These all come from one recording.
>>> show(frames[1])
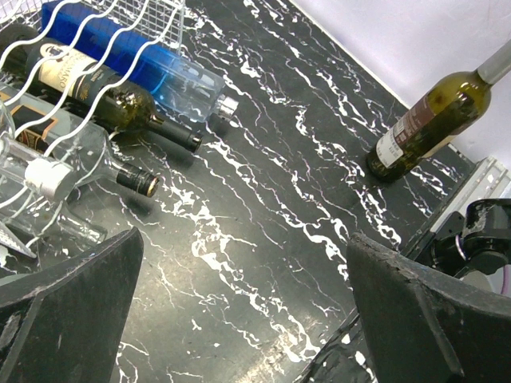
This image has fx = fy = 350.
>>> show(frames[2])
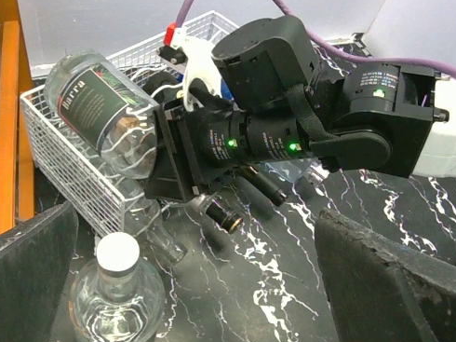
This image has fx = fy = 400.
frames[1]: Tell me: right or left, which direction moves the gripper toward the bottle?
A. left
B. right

B

